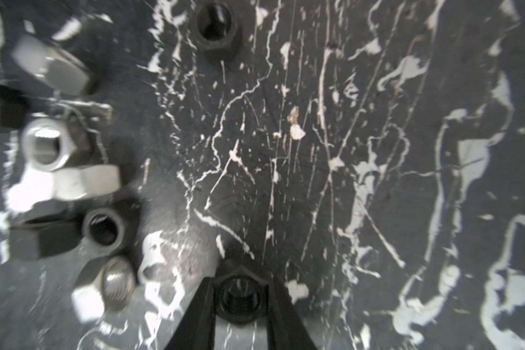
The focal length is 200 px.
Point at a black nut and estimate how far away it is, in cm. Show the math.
Pixel: (214, 22)
Edge pixels: (190, 29), (241, 29)
Size in pixels = 241 - 190 = 51 px
True size ≈ 2.2 cm
Depth = focal length * true size / size in pixels = 200 * 2.2 / 51 = 8.6 cm
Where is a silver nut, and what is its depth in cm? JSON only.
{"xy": [55, 140], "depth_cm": 10.3}
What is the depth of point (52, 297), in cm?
11.2
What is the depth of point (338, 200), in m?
0.10
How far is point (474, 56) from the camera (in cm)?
9.0
